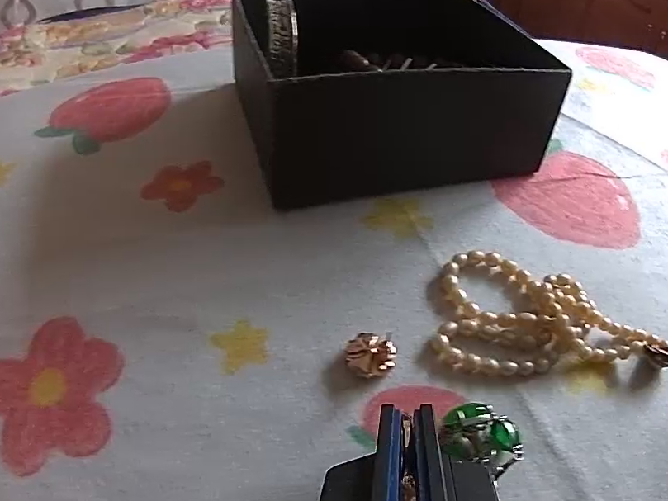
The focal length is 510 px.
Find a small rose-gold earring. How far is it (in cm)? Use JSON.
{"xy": [371, 352], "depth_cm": 15.1}
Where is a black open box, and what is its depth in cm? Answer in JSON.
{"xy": [408, 120], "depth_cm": 18.2}
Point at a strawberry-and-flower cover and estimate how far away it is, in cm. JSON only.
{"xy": [36, 310], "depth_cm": 14.6}
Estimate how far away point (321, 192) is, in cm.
19.3
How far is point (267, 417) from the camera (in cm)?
13.7
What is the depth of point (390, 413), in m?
0.115
